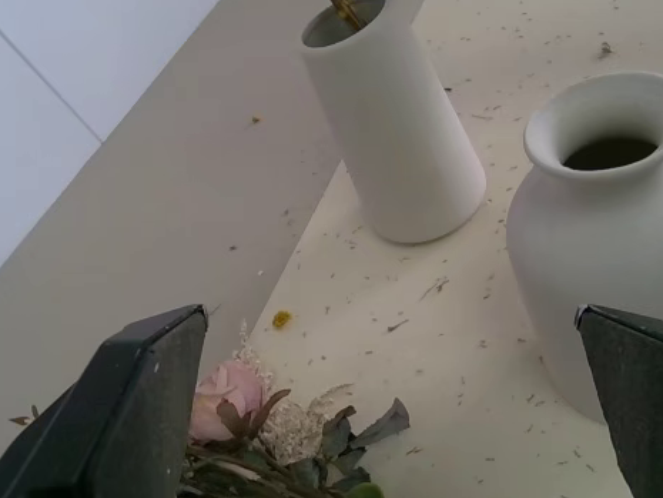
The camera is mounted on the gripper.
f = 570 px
[request] What is the depth value of point [107, 66], in cm? Number only.
[reply] 75.9
[request] Point [576, 424] and point [419, 97]: which one is nearer to the camera?
[reply] point [576, 424]
[request] Can you tell how far point [225, 420] is from the camera, in cm? Number only.
[reply] 26.6
[request] Okay, point [275, 356] versus point [208, 42]: which one's closer to the camera?
[reply] point [275, 356]
